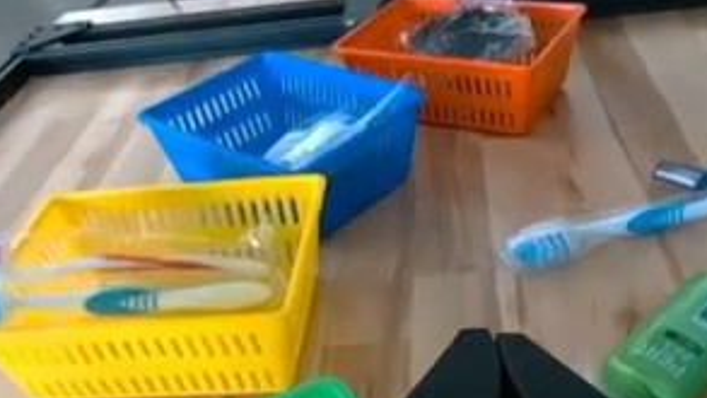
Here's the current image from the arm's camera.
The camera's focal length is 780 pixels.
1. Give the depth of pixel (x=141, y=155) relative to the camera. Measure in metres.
0.600 m
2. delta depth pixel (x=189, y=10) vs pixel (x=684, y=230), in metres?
0.423 m
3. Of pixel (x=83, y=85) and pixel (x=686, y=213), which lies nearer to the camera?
pixel (x=686, y=213)
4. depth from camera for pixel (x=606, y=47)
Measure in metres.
0.642 m
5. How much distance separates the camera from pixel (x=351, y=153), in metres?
0.456 m
